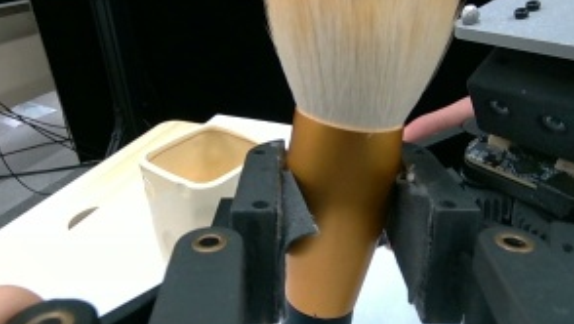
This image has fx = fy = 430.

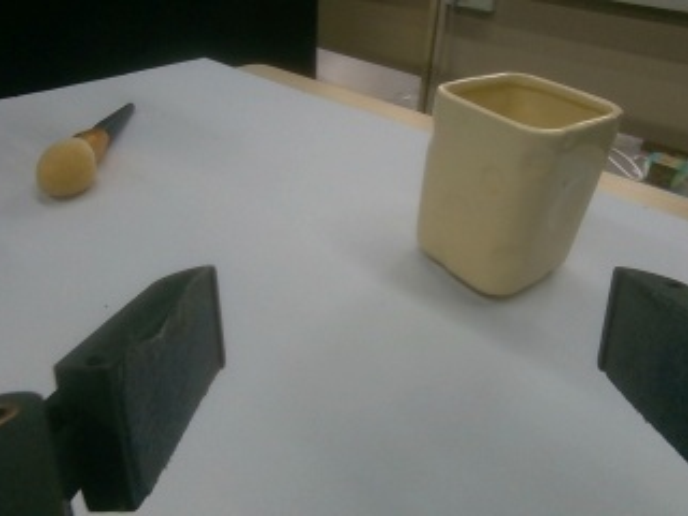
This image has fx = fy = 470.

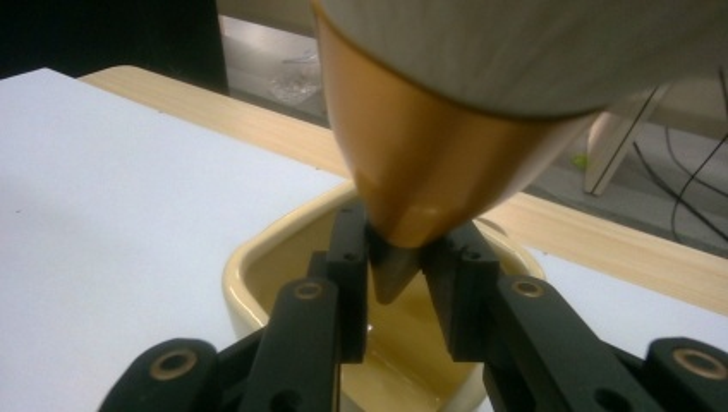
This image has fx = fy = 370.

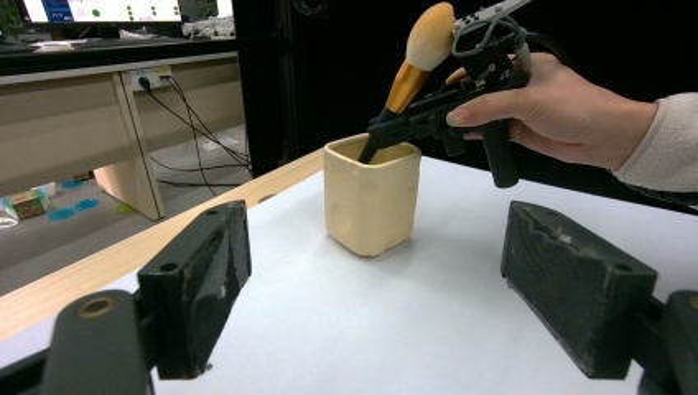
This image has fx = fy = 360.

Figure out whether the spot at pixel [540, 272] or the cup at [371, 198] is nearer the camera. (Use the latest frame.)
It's the spot at pixel [540, 272].

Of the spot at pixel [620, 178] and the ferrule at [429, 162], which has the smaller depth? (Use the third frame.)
It's the ferrule at [429, 162].

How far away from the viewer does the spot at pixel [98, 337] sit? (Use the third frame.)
20.6 centimeters.

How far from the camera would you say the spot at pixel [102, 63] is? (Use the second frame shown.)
Maybe 97.8 centimeters.

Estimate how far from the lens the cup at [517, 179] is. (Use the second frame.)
It's about 22.9 centimeters away.

